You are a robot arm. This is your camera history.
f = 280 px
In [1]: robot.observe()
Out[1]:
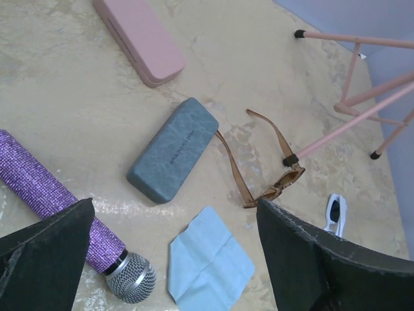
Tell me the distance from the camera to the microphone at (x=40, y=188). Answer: The depth is 27 cm.
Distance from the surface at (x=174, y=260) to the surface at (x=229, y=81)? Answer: About 34 cm, straight-line.
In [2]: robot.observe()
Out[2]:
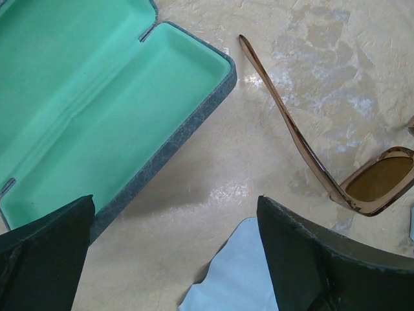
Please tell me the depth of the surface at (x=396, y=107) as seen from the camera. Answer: That's 24 cm.
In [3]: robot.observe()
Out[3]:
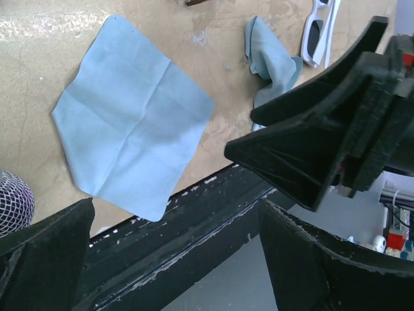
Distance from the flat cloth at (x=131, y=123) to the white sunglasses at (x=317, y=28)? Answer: It comes to 31 cm.
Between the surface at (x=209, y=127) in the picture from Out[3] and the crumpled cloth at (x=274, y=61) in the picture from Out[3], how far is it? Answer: Straight line: 10 cm.
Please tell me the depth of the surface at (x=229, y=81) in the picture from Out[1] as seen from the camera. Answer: The depth is 54 cm.
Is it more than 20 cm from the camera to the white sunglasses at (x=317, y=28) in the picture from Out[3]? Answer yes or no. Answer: yes
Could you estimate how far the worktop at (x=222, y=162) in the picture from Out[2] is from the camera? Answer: About 21 cm from the camera.
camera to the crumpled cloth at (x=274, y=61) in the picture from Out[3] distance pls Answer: Approximately 29 cm.
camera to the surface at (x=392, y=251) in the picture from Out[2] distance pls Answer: I'd estimate 26 cm.
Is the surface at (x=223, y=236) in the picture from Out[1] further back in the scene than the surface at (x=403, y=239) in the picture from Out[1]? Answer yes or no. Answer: no
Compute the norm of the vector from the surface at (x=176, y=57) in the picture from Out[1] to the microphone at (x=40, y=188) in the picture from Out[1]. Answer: Roughly 28 cm.
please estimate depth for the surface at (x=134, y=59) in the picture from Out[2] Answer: Approximately 18 cm.
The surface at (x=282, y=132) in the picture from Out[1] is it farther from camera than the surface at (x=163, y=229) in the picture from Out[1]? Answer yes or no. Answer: yes
